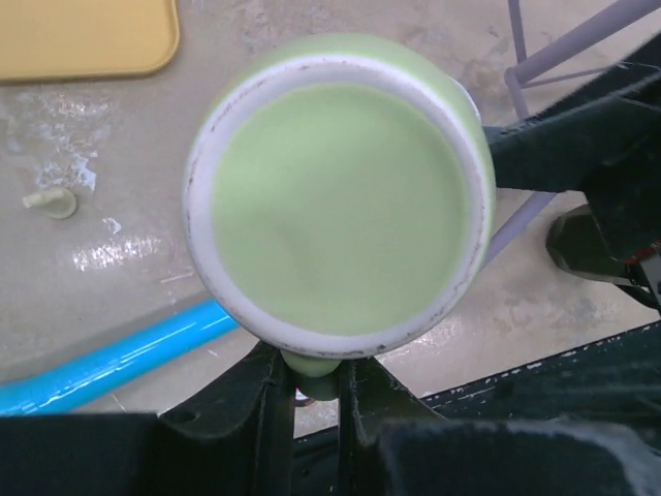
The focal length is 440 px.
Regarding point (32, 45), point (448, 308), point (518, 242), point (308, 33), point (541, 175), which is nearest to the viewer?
point (448, 308)

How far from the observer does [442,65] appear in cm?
43.8

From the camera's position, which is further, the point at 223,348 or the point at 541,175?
the point at 223,348

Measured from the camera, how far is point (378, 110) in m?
0.074

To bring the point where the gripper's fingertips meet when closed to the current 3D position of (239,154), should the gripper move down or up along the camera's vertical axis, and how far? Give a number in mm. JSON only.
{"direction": "up", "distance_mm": 42}

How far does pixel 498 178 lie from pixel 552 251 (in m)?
0.317

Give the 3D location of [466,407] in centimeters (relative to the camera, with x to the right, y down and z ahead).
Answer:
(13.4, 15.7, 43.2)

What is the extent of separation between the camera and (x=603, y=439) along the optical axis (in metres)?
0.032

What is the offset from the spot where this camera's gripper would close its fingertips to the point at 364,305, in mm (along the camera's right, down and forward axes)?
(11, -15, -63)

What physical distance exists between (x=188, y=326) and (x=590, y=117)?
29.5 cm

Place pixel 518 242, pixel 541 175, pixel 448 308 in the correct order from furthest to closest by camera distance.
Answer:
pixel 518 242, pixel 541 175, pixel 448 308

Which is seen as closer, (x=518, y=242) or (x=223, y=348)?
(x=223, y=348)

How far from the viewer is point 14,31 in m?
0.340

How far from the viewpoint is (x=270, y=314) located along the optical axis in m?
0.089

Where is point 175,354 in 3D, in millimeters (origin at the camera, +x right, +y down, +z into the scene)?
(-119, 82, 342)

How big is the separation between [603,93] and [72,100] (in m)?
0.364

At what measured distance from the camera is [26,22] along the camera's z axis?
0.342 meters

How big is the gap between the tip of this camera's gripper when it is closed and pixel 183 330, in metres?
0.225

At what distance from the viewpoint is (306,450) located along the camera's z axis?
0.390 m

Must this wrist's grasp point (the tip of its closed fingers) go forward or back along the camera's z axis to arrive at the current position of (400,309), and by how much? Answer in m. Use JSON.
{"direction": "back", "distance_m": 0.064}

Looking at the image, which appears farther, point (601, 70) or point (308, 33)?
point (601, 70)

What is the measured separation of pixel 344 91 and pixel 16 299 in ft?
1.191

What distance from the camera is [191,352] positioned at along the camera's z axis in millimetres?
370

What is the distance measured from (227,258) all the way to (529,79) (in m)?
0.397

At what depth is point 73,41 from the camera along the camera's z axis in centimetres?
35.0

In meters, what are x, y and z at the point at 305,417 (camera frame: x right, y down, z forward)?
(-0.022, 0.151, 0.394)

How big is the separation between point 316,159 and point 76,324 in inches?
13.49
